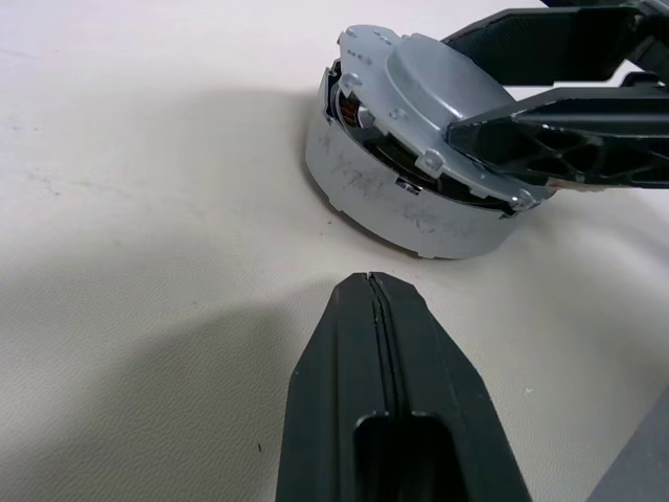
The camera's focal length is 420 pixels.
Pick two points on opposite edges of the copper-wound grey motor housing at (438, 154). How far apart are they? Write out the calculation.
Real span: about 7.8 cm
Opposite edges: (320, 90), (534, 207)
Span in the image = sqrt((534 - 320)^2 + (207 - 90)^2) = 244 px
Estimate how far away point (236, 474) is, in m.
0.08
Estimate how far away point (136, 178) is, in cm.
12.4
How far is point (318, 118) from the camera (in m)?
0.14
